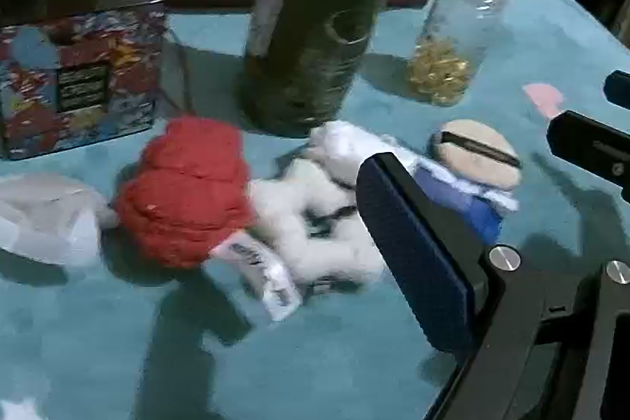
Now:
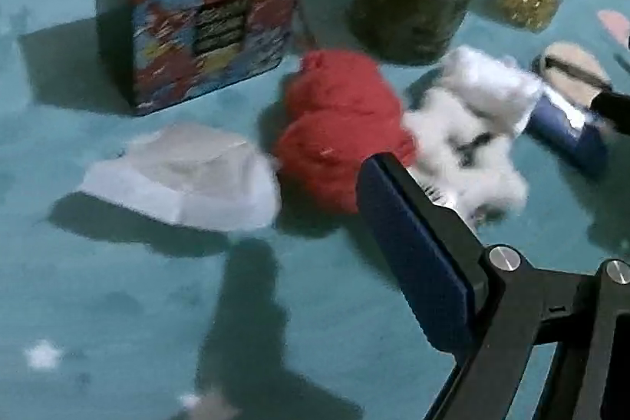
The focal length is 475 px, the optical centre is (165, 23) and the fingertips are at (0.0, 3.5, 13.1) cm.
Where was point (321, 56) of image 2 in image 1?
[182, 122]
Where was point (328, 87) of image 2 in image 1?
[169, 150]
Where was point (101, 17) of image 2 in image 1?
out of view
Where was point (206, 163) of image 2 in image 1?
[44, 203]
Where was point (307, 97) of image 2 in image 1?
[152, 157]
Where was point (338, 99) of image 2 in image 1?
[175, 161]
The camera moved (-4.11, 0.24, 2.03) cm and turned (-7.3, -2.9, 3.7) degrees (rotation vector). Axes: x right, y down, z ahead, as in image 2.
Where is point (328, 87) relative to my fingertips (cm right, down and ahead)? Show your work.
Same point in image 1: (169, 150)
Lens distortion: small
Corrected for the turn = (169, 150) rotated by (7.3, 2.9, -3.7) degrees = (199, 86)
Shift in x = 199 − 328 = -129 px
Pixels from centre = 199 − 165 = 34 px
Depth = (focal length × move right − pixels from centre × move ahead) ÷ shift = (475 × (-4.11) − 34 × 2.03) ÷ (-129) = (-1952.25 − 69.02) ÷ (-129) = -2021.27 ÷ (-129) = 15.7 cm
Right of the camera ≈ 5.7 cm
Down from the camera ≈ 2.2 cm
Offset = (right, down, depth) − fingertips = (5.7, 2.2, 15.7) − (0.0, 3.5, 13.1) = (5.7, -1.3, 2.6) cm
Between the fingers? no
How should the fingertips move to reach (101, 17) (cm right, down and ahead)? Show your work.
Same point in image 1: out of view, so can't triangulate
Estimated depth ≈ 17.8 cm
Right of the camera = (x − centre x) × depth ÷ focal length = (101 − 165) × 17.8 ÷ 475 = -2.4 cm
Down from the camera = (y − centre y) × depth ÷ focal length = (17 − 23) × 17.8 ÷ 475 = -0.2 cm
Offset = (right, down, depth) − fingertips = (-2.4, -0.2, 17.8) − (0.0, 3.5, 13.1) = (-2.4, -3.7, 4.7) cm
Between the fingers? no
